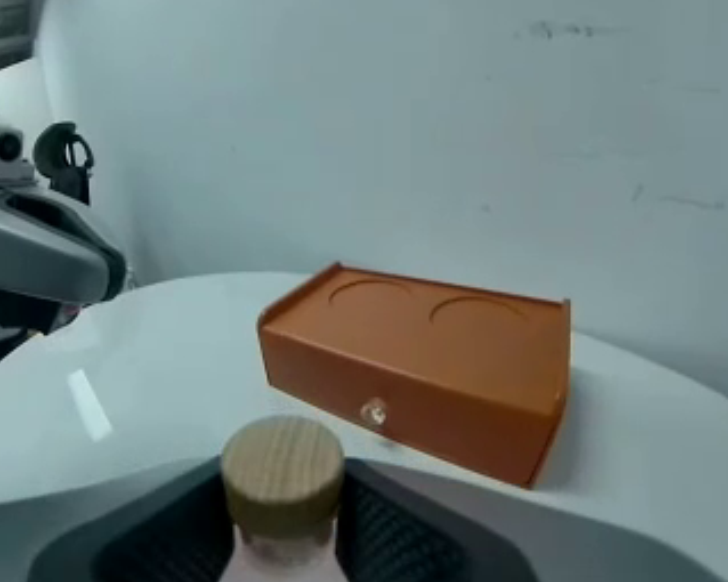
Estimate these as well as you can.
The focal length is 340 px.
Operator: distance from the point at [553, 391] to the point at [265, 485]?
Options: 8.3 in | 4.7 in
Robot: 8.3 in
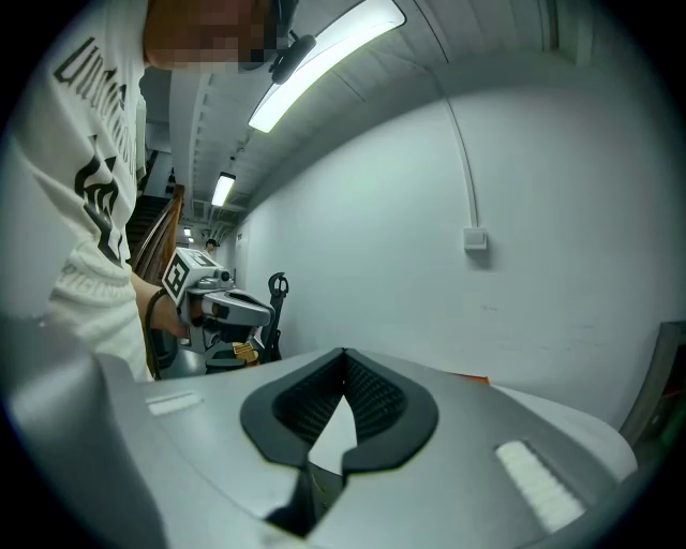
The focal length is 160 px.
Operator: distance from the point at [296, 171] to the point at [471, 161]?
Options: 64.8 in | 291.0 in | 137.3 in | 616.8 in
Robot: 64.8 in
